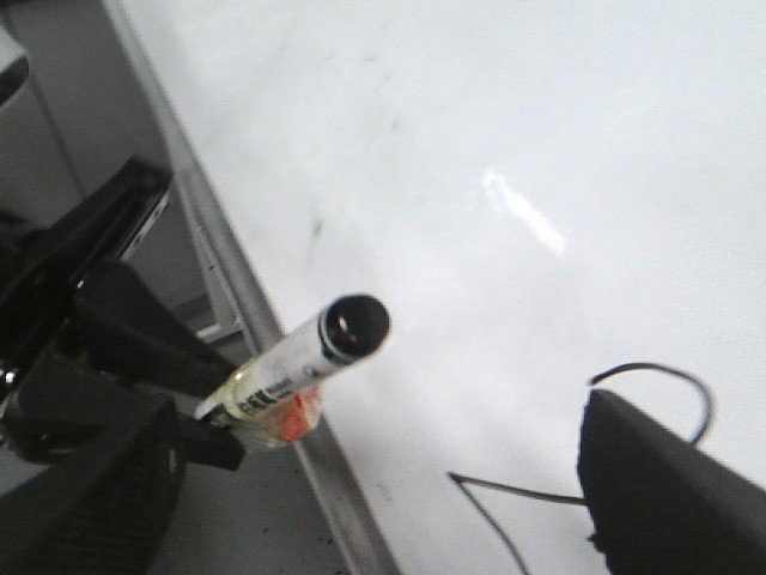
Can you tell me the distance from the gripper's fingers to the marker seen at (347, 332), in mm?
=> 24 mm.
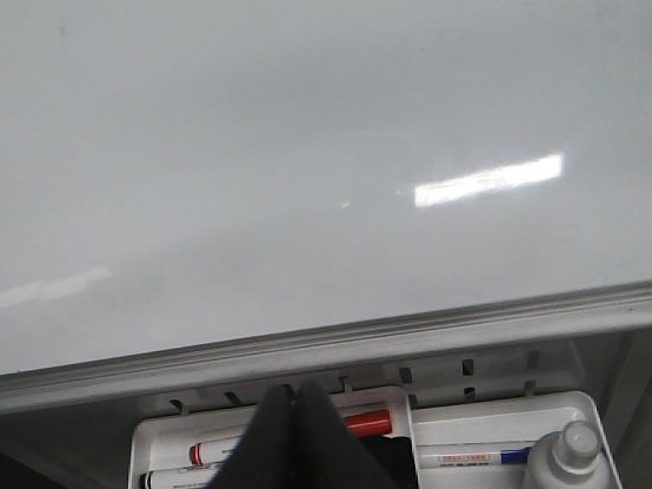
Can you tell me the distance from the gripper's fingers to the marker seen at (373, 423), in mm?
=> 280 mm.
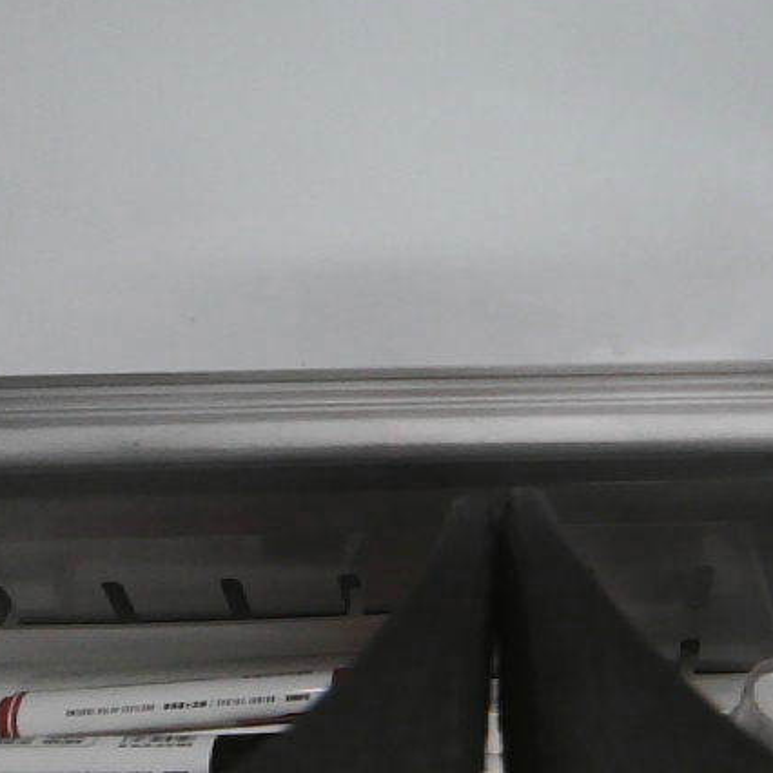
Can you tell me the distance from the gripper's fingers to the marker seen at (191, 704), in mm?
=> 229 mm.
